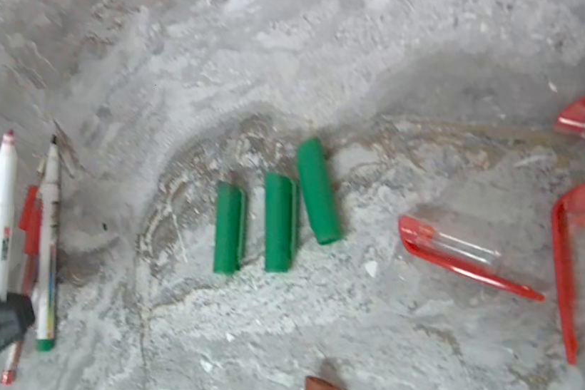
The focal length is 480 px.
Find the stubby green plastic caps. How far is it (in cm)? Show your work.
Pixel: (270, 218)
Edge pixels: (281, 175), (281, 272)
Size in pixels = 272 - 175 = 97 px
Actual size ≈ 4.1 cm
Depth = focal length · actual size / size in pixels = 480 · 4.1 / 97 = 20.3 cm
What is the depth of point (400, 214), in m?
0.191
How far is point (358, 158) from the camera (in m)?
0.206
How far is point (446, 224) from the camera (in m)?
0.179
